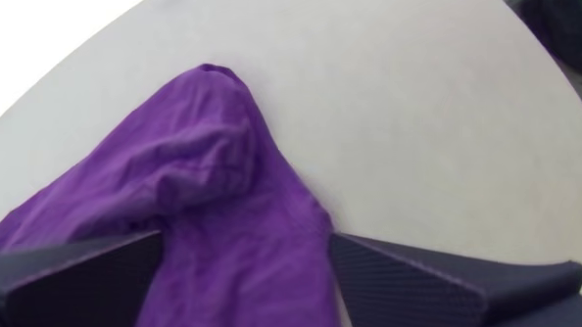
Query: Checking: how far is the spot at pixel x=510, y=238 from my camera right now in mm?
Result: about 222 mm
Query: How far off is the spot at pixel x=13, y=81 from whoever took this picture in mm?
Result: about 383 mm
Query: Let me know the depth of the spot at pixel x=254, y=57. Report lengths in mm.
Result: about 301 mm
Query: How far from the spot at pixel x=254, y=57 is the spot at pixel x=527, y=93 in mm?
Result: about 260 mm
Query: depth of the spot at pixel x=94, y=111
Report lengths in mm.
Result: about 321 mm
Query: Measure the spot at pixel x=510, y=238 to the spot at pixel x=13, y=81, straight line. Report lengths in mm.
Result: about 656 mm
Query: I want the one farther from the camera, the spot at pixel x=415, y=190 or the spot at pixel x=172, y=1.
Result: the spot at pixel x=172, y=1
